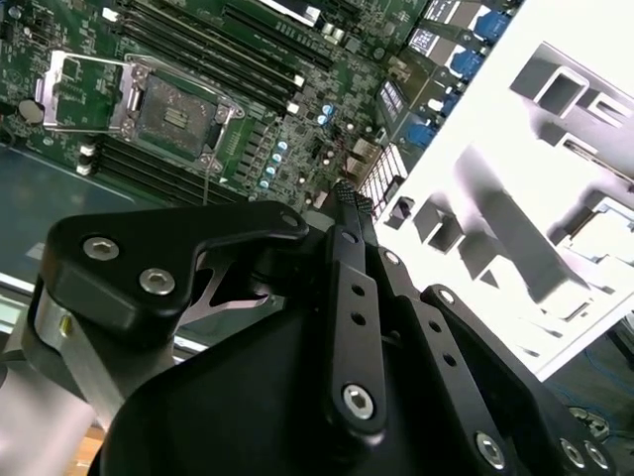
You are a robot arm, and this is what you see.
When you look at this picture and think about how far things are from the camera, which would you say is nearer, the spot at pixel 298,232 or the spot at pixel 586,403?
spot at pixel 298,232

When you look at this picture and think about how far things are from the camera, which would you say is nearer, the spot at pixel 529,83 or the spot at pixel 206,279?
spot at pixel 206,279

When you look at this picture and think about how far things are from the camera, which would you say is nearer, the spot at pixel 103,386 or the spot at pixel 499,140?
spot at pixel 103,386

Depth reading at the spot at pixel 243,59 (centimeters)?
30.9

I want to know how far the spot at pixel 499,140 is from the spot at pixel 103,386. I need it in centimeters.
36.8

